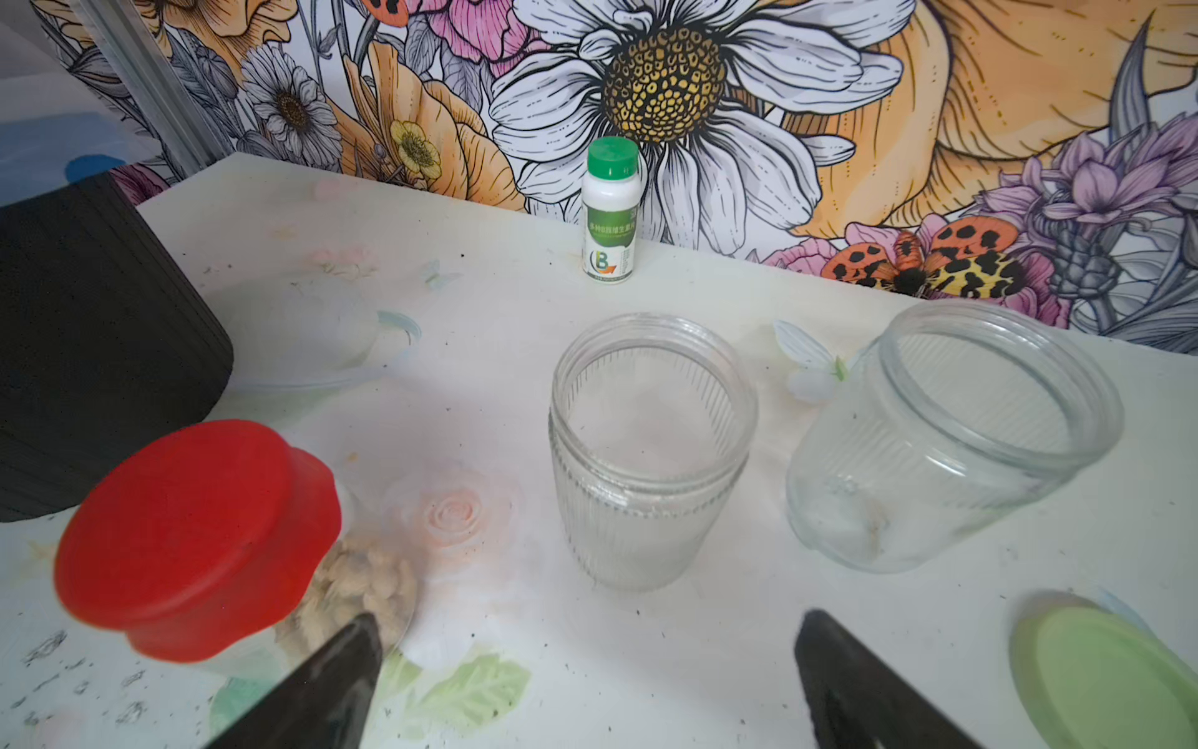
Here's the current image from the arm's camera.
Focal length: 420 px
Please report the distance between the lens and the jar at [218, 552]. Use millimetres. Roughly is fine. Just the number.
126
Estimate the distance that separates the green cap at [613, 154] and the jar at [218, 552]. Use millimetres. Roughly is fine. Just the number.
320
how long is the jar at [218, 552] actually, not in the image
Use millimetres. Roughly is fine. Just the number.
141
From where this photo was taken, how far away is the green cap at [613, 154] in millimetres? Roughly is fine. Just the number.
323
